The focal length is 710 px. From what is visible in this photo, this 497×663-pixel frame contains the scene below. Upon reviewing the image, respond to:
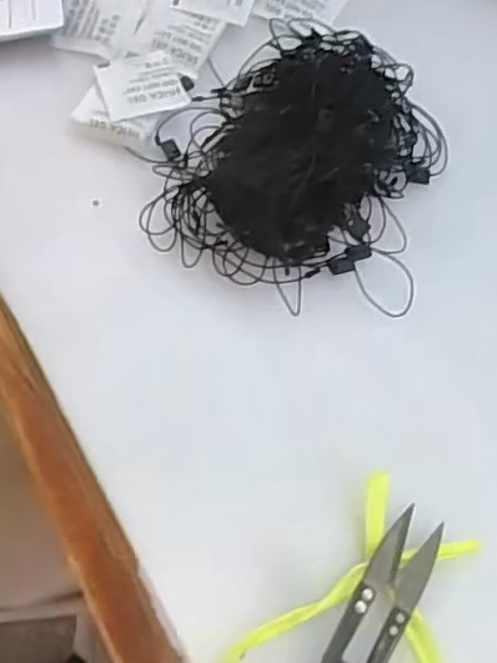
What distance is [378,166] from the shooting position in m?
0.32

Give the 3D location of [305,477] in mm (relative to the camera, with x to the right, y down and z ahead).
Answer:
(21, 56, 272)

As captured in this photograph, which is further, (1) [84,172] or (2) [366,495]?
(1) [84,172]

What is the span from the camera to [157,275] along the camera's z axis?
0.31 meters

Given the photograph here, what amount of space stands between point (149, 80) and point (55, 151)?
5.6 centimetres

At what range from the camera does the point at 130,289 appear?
31.1 cm

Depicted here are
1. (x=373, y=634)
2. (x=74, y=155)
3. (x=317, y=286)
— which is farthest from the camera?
(x=74, y=155)

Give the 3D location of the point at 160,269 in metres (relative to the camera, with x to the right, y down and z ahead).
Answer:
(-0.039, -0.027, 0.309)

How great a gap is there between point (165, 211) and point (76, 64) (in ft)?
0.33

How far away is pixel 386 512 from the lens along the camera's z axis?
0.27m

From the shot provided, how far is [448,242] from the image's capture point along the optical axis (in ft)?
1.11

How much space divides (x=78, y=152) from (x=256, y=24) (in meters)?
0.12

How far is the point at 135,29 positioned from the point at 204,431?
214 millimetres

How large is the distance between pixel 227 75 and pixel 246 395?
168 mm

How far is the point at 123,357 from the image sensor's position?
0.968ft

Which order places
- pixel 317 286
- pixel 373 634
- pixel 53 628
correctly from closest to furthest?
1. pixel 373 634
2. pixel 317 286
3. pixel 53 628

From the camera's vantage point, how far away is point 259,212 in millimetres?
302

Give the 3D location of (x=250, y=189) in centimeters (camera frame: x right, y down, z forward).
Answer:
(0.1, -6.0, 30.4)

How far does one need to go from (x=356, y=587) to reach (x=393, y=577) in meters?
0.01

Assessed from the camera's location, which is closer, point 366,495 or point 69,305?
point 366,495

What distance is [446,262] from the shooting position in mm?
331

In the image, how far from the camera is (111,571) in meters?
0.27

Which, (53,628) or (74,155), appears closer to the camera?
(74,155)
